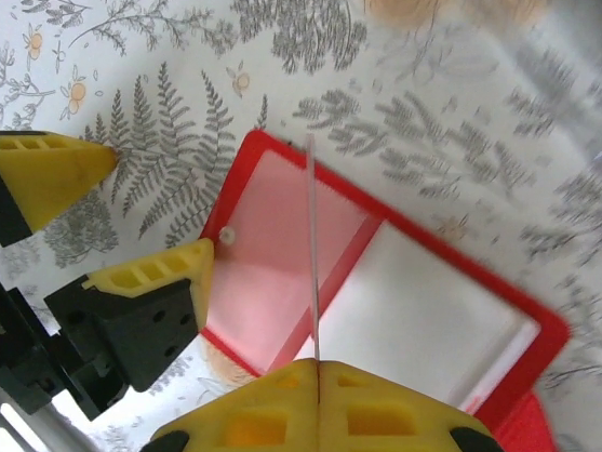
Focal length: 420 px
What depth would a depth sensor at the camera report for pixel column 303, row 326 (mm)? Roughly is fine. Answer in JSON.
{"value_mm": 201}

Depth reading at pixel column 482, row 327 (mm)? Roughly is fine. Answer in JSON.
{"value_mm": 168}

Measured from the camera, is pixel column 32, row 145 farther than pixel column 430, row 334? Answer in JSON.
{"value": true}

